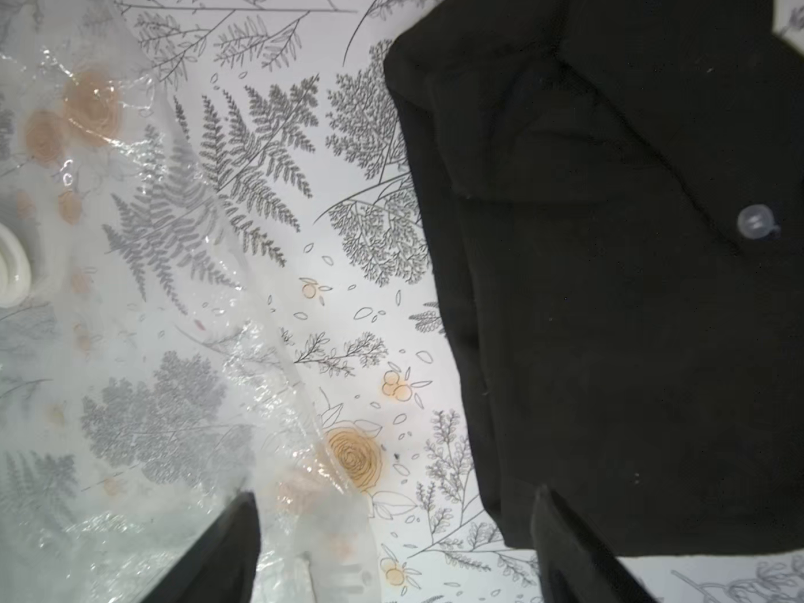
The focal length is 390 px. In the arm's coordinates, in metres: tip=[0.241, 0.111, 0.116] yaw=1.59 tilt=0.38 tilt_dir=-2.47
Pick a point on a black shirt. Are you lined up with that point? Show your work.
Black shirt: pixel (670, 303)
Spot straight below the gripper: (442, 359)
Error right in the image ≈ 0.094 m
Error up in the image ≈ 0.036 m
Image right, in the arm's axes = (cos(yaw), sin(yaw)) = (cos(1.59), sin(1.59)) = (-0.019, 1.000)
Image up, in the arm's axes = (-sin(yaw), cos(yaw)) = (-1.000, -0.019)
Move = error right × image right + error up × image up = 0.094 × (-0.019, 1.000) + 0.036 × (-1.000, -0.019) = (-0.038, 0.093) m
Goal = tip + move = (0.241, 0.111) + (-0.038, 0.093) = (0.203, 0.204) m
Distance to move = √((-0.038)² + 0.093²) = 0.100 m
Lined up (within 0.02 m)? 0.100 ≥ 0.02, so no
